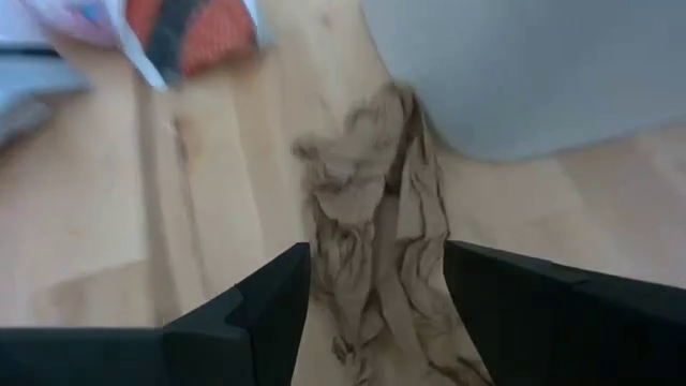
Along where the gripper points, the separation between its tips and the crumpled brown paper wad seen at (374,236) is 0.020 m.
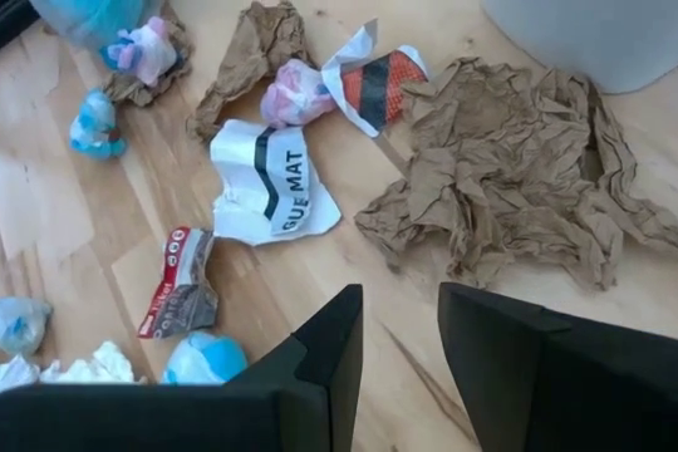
Along where the gripper points, the separation between its tips and the large flat brown paper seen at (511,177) is 0.151 m.
